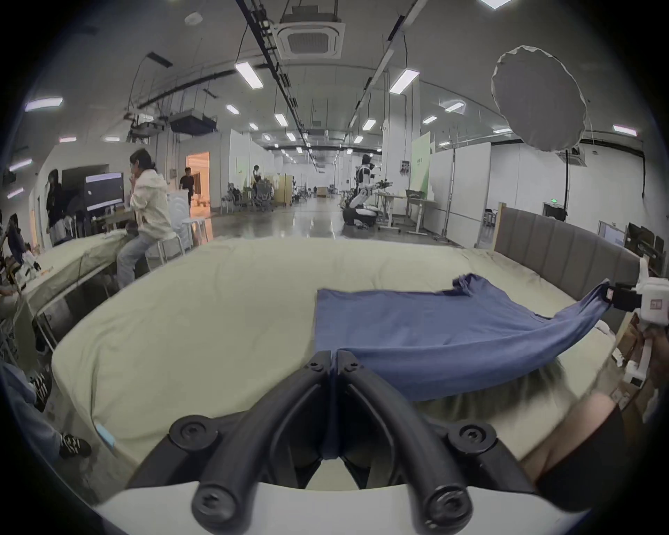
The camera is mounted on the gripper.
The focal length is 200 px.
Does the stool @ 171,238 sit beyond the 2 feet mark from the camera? Yes
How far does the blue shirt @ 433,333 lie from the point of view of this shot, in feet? 1.3 feet
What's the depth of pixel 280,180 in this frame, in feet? 23.2 feet
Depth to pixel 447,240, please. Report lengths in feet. 11.1 feet
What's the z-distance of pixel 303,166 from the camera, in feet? 23.9 feet
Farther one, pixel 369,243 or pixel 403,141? Pixel 403,141
